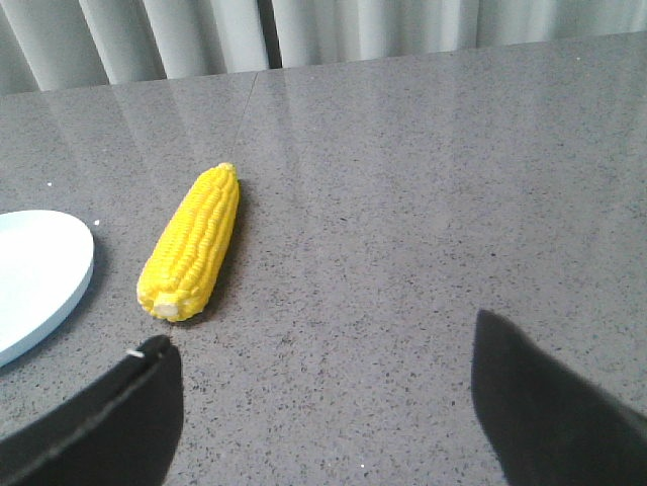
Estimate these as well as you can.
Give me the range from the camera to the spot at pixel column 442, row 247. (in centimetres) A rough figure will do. approximately 39 cm
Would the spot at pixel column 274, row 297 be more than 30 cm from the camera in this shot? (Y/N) Y
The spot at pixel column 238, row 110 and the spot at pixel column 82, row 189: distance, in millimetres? approximately 206 mm
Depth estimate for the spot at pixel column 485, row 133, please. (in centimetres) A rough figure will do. approximately 51 cm
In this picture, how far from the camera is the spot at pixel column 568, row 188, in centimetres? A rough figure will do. approximately 43 cm
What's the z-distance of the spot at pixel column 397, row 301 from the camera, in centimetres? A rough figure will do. approximately 35 cm
